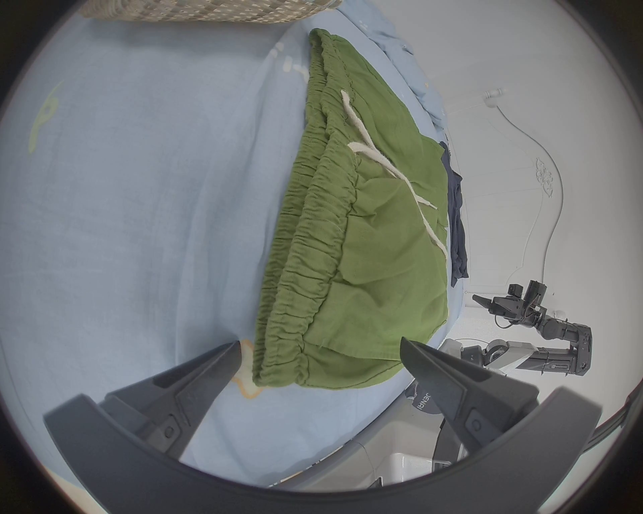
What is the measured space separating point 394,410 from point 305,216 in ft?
0.95

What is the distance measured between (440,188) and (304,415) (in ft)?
1.24

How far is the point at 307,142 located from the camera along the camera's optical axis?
0.11 metres

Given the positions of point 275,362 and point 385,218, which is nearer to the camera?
point 275,362

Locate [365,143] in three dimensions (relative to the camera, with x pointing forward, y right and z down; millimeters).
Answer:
(136, 40, -103)

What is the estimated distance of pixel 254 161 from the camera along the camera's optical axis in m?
0.09

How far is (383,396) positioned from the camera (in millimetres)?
186

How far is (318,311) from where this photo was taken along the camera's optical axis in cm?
10.0

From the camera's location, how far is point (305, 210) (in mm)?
98

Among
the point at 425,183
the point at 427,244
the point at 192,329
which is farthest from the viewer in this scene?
the point at 425,183

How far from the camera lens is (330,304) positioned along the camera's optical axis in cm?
10.1

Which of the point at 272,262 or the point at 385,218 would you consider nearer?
the point at 272,262

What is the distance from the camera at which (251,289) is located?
3.54 inches

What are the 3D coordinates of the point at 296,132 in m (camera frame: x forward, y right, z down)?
(0.112, -0.018, -0.093)

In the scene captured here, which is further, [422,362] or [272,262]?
[272,262]

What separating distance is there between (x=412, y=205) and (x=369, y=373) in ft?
0.48

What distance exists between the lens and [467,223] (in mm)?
791

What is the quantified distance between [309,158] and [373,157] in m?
0.06

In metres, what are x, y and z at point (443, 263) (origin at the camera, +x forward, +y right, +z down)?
(0.236, 0.190, 0.009)

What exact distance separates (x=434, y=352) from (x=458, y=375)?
0.064 feet

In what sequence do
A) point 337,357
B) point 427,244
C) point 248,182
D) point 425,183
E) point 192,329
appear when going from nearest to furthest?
point 192,329
point 248,182
point 337,357
point 427,244
point 425,183

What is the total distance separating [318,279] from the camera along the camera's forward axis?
0.10 metres

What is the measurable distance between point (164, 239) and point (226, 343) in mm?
59
